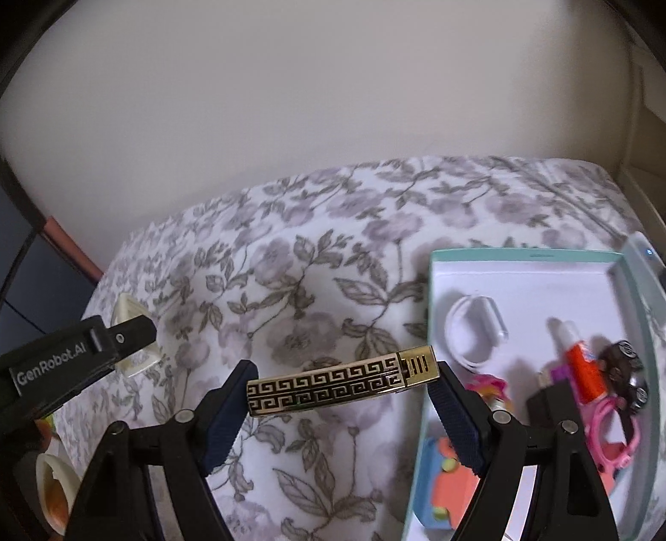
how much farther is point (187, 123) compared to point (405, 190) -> Roughly 7.4 cm.
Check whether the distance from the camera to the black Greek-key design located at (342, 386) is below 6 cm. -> no
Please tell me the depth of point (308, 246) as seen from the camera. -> 32.1 cm.
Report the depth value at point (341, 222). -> It's roughly 32.8 cm from the lens.
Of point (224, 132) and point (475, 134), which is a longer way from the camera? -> Looks like point (224, 132).
